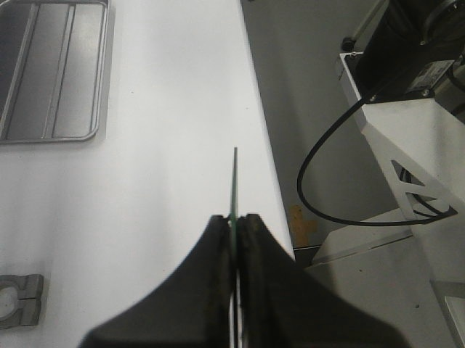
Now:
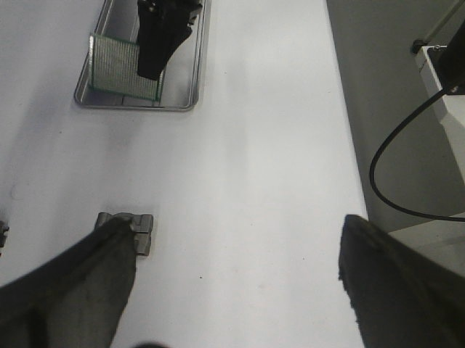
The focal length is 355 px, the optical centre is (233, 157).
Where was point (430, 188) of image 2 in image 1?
[367, 182]
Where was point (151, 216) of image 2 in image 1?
[40, 276]
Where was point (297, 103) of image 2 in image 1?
[213, 123]
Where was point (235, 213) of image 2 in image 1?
[144, 258]
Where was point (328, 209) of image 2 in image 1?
hidden
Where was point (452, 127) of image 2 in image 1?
[373, 136]
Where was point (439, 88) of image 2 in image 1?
[358, 98]
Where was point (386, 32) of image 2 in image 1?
[317, 32]
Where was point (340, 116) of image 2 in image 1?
[259, 134]
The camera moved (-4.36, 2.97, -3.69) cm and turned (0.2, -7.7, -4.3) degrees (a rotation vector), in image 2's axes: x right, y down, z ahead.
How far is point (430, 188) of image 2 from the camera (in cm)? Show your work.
Match in image 1: (367, 182)
Lens distortion: small
Without the rotation = (367, 182) rotated by (-0.2, 7.7, 4.3) degrees = (422, 197)
Disparity in y = 197 - 188 = 9 px, too small to triangulate
Depth ≈ 132.0 cm
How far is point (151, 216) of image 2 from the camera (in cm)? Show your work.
Match in image 1: (40, 276)
Lens distortion: small
Without the rotation = (40, 276) rotated by (-0.2, 7.7, 4.3) degrees = (90, 258)
Disparity in x = 90 - 151 = -61 px
Pixels from centre = 90 - 233 = -143 px
Depth = (focal length · move right - pixels from centre · move ahead) / disparity = (355 · (-4.36) - (-143) · (-3.69)) / (-61) = (-1547.8 - 527.67) / (-61) = -2075.47 / (-61) = 34.0 cm
